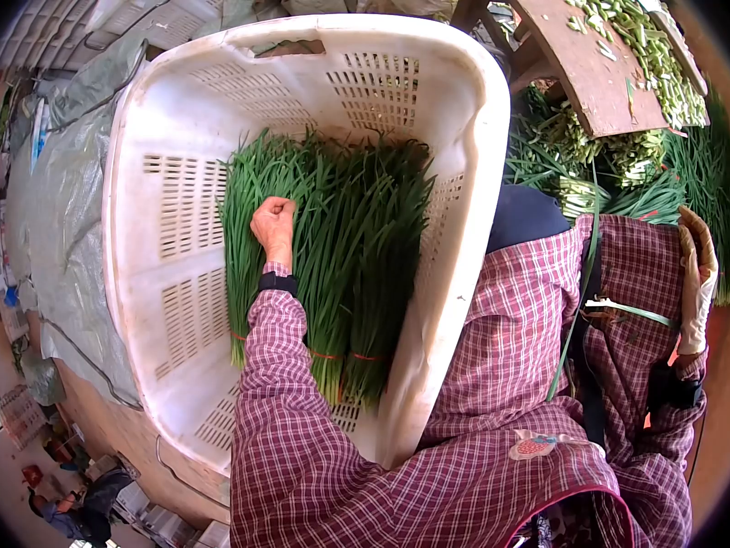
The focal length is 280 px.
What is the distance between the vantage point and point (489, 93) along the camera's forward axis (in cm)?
18.4

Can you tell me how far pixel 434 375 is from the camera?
25.1 cm

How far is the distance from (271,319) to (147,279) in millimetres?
229

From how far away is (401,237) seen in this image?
48.0 cm

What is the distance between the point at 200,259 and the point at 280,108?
0.333m

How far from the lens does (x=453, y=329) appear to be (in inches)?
9.41

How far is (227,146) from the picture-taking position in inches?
18.46

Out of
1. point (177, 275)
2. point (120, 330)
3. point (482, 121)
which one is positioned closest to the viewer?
point (482, 121)

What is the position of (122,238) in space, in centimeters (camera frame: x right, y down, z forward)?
(-34.8, -5.2, 28.7)

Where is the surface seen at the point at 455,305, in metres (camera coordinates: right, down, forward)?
(0.078, 0.027, 0.232)

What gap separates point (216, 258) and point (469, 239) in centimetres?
53.2

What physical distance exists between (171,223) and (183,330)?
0.708ft

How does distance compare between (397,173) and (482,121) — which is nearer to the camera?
(482,121)

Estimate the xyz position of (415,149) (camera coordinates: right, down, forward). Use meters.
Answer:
(0.101, -0.246, 0.511)

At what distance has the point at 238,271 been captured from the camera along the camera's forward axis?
54.5cm

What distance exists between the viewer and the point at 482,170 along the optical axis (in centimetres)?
20.3

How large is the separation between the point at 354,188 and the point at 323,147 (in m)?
0.137

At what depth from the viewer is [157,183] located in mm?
332

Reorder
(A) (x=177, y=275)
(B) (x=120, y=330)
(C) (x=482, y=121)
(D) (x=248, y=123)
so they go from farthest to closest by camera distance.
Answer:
(D) (x=248, y=123) > (A) (x=177, y=275) > (B) (x=120, y=330) > (C) (x=482, y=121)

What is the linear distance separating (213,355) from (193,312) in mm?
137

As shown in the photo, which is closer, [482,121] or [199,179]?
[482,121]

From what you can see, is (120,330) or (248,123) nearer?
(120,330)

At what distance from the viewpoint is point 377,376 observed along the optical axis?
557 mm
